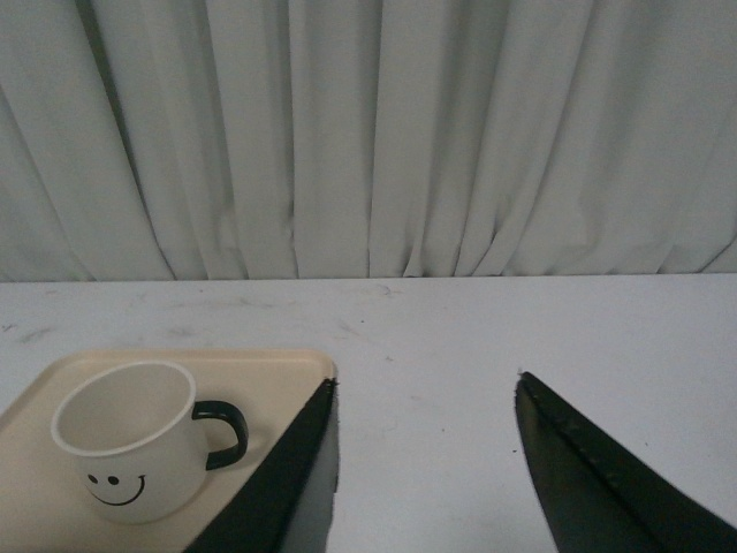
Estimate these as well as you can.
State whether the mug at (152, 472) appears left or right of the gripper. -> Left!
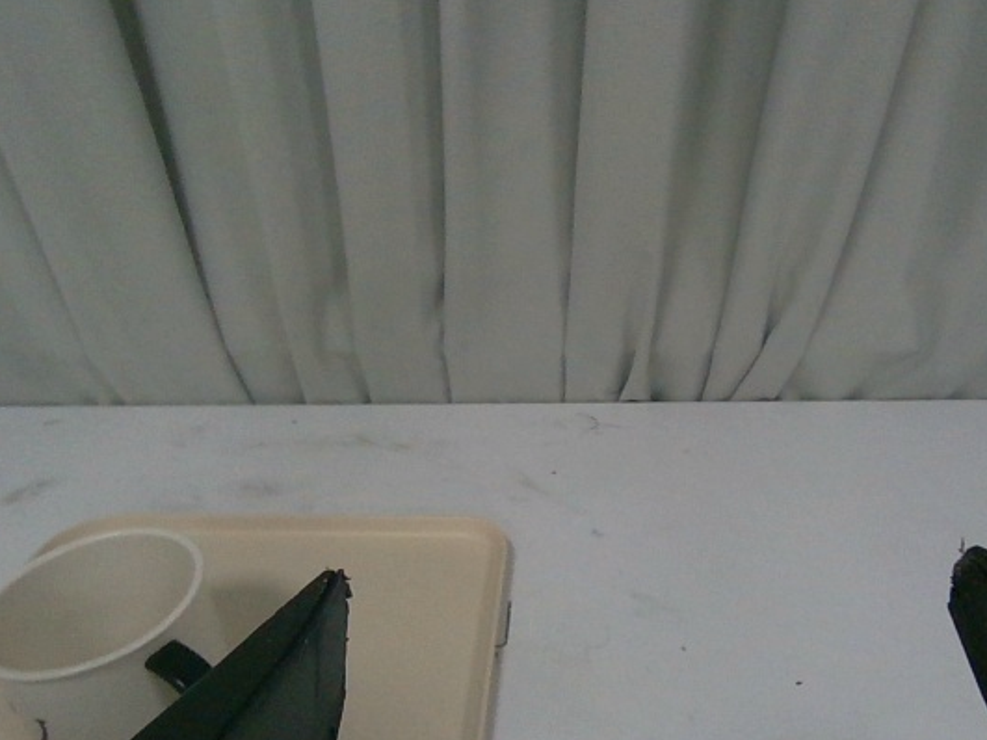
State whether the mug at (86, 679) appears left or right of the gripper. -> Left!
